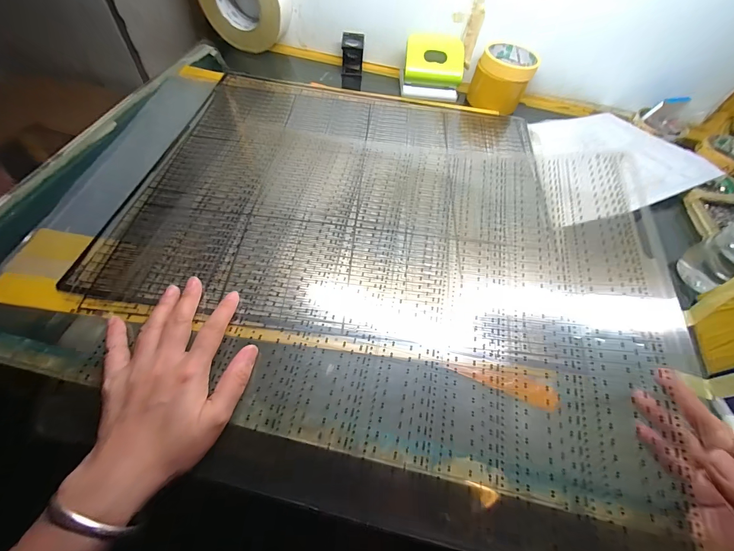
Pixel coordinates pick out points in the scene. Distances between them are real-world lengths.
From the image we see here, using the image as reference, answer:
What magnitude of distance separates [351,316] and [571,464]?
21.3 cm

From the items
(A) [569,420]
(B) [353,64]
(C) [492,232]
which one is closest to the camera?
(A) [569,420]

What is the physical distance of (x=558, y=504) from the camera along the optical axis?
9.28 inches

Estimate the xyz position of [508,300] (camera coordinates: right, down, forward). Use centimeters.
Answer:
(14.4, 2.6, 32.4)

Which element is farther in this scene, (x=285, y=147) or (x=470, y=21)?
(x=470, y=21)

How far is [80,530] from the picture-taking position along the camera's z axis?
192 mm

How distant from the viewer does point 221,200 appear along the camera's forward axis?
0.38 meters

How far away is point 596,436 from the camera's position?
24.9 centimetres

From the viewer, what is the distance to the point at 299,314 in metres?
0.31

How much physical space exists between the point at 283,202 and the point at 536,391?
332mm

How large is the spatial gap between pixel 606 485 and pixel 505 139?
46.7 centimetres

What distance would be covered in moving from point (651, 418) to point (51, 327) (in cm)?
69.7

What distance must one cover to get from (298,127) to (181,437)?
0.42 metres

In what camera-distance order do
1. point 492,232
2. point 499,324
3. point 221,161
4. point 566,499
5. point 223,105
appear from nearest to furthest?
1. point 566,499
2. point 499,324
3. point 492,232
4. point 221,161
5. point 223,105

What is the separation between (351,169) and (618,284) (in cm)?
32.8

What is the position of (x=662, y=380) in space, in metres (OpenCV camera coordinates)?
(0.238, 0.085, 0.255)

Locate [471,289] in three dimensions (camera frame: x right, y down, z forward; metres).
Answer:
(0.110, 0.015, 0.333)

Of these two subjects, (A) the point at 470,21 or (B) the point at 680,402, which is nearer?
(B) the point at 680,402

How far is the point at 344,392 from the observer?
27.0 cm

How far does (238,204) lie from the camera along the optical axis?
37.5cm

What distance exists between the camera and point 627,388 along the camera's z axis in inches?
10.18

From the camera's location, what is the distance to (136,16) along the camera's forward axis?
2.292 feet

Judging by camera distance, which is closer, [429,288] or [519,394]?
[519,394]
